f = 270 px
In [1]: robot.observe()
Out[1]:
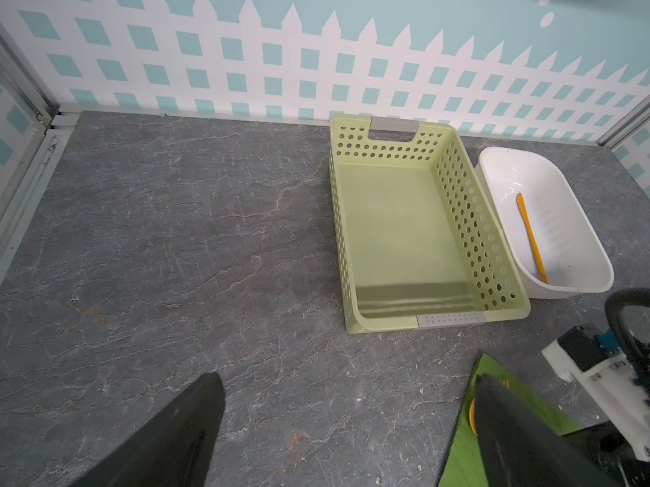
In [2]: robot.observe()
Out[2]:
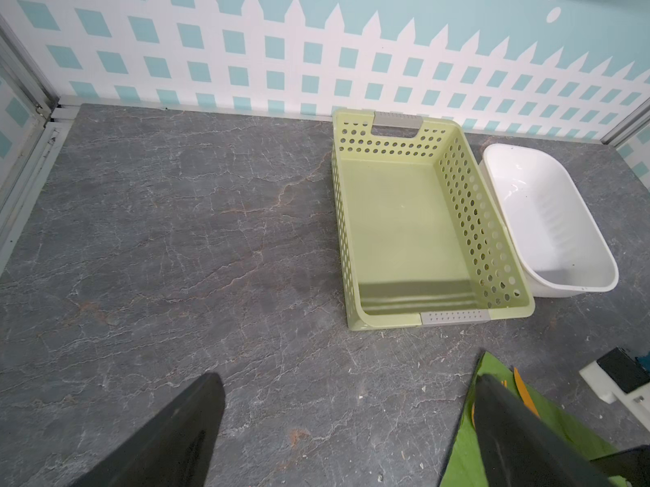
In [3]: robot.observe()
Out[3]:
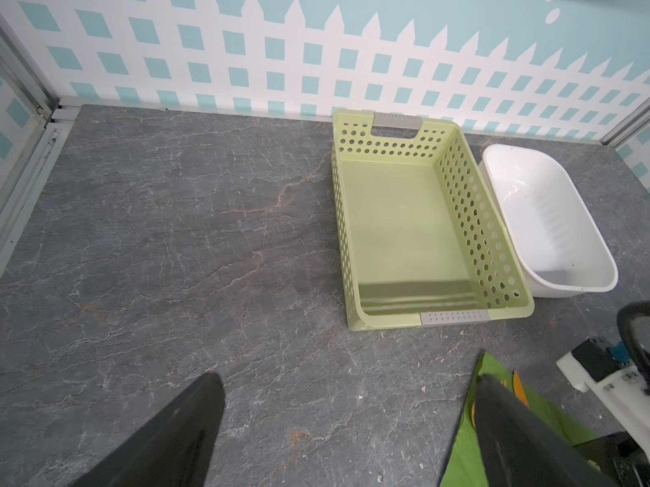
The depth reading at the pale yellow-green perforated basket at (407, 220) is 41.9 cm.
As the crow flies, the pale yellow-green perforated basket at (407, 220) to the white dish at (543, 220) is 26.5 cm.
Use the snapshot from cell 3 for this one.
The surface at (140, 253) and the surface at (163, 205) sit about 6.7 cm from each other.
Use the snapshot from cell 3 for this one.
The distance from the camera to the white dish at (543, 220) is 45.7 cm.
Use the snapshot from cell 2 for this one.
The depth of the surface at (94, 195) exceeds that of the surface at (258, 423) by 8.9 cm.
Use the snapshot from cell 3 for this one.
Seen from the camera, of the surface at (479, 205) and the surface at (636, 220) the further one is the surface at (636, 220).
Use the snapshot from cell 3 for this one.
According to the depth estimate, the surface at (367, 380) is 31.6 cm from the camera.
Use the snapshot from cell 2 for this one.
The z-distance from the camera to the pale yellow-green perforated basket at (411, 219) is 41.9 cm.
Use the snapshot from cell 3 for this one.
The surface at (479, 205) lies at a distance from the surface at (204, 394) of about 39.4 cm.
